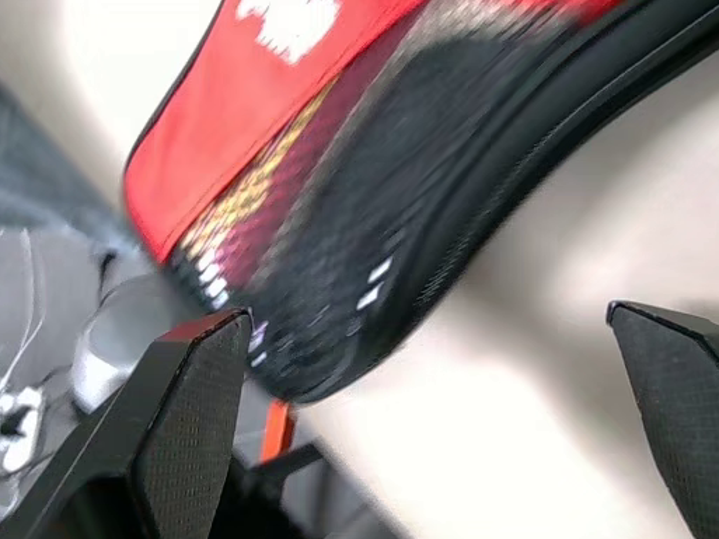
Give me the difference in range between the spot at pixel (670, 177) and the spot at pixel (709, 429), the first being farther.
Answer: 3.9 centimeters
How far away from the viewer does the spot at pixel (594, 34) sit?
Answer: 10.2 centimeters
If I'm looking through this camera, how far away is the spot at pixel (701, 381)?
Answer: 7.5 centimeters
